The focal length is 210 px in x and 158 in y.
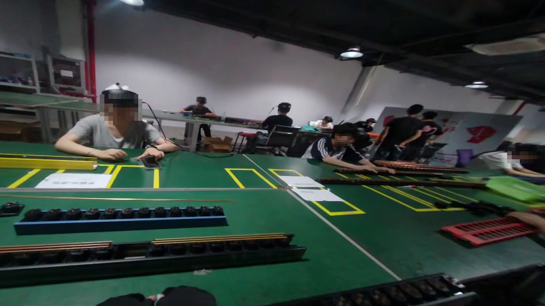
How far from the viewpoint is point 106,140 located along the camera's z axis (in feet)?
3.687

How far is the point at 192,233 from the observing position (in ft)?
1.801

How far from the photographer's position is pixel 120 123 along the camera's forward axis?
114.3 centimetres

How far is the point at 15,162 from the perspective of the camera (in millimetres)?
629

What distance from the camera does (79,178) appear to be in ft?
2.218

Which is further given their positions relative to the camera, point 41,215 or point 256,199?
point 256,199

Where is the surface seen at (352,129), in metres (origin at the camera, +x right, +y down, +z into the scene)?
(0.666, -0.274, 2.035)

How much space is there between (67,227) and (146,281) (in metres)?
0.283

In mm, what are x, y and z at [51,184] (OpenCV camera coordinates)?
(-791, 151, 586)

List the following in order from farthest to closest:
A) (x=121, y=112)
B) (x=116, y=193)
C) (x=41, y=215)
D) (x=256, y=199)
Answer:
(x=121, y=112) → (x=256, y=199) → (x=116, y=193) → (x=41, y=215)

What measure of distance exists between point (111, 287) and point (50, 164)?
772 mm

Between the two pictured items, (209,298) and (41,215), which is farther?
(41,215)

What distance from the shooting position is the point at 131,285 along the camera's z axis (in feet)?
1.148

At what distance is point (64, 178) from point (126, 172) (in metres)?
0.230

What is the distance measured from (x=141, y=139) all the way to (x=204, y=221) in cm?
110.6

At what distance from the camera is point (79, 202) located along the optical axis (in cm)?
52.5

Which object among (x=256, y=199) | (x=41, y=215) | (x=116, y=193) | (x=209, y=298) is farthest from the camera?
(x=256, y=199)

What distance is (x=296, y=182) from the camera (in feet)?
3.878

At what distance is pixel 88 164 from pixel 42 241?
52.0 centimetres

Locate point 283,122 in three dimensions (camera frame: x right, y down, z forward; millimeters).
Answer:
(170, -711, 3781)

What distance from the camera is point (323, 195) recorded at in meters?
1.075

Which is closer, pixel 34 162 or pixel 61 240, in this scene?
pixel 61 240

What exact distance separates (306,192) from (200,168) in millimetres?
561
